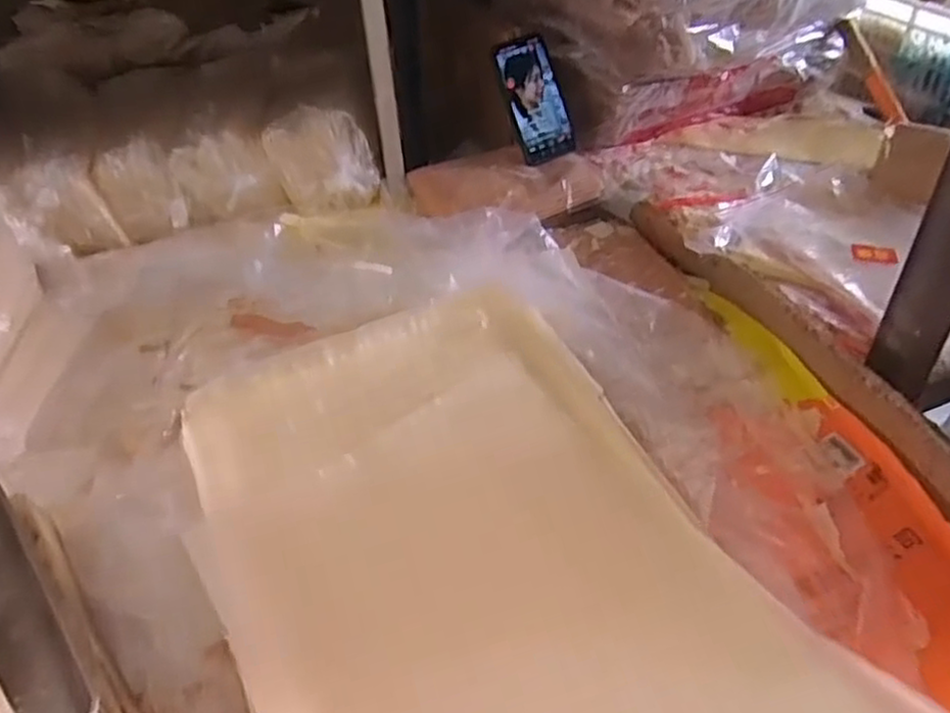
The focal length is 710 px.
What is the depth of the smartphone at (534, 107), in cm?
90.7
